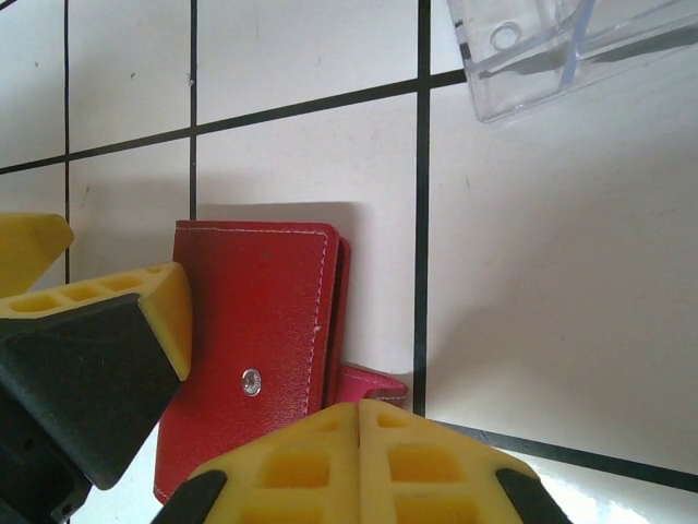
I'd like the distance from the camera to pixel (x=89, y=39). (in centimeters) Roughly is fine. 21 cm
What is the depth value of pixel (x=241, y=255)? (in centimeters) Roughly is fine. 14 cm
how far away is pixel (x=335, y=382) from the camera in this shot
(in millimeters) 137 mm
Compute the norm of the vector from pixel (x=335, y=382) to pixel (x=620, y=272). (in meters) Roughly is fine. 0.08 m
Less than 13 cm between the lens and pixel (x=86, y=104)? Nope
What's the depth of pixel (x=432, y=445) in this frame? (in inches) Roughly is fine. 3 in
